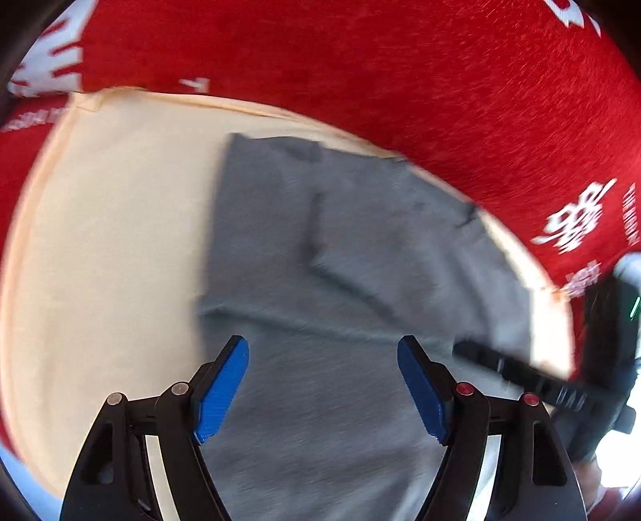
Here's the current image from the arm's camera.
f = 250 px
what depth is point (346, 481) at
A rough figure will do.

Looks like 14 cm.

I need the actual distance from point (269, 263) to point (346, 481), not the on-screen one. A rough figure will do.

Around 19 cm.

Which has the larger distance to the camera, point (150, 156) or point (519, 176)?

Point (519, 176) sits farther back.

